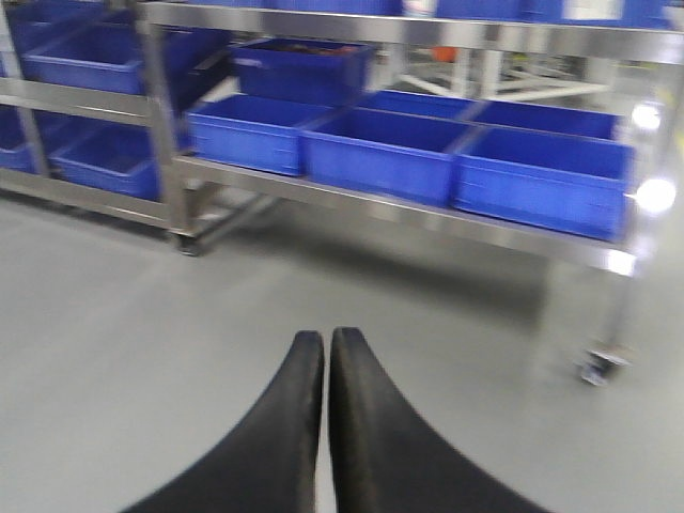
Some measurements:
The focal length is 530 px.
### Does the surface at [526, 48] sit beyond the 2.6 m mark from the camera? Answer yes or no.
no

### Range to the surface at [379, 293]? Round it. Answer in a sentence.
From the lens, the surface at [379, 293] is about 1.8 m away.

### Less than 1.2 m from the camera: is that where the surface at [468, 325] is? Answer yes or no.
no

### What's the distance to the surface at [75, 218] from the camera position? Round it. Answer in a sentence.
In this image, the depth of the surface at [75, 218] is roughly 2.3 m.

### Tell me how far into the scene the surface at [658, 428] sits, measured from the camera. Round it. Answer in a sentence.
The surface at [658, 428] appears at a camera distance of 1.3 m.

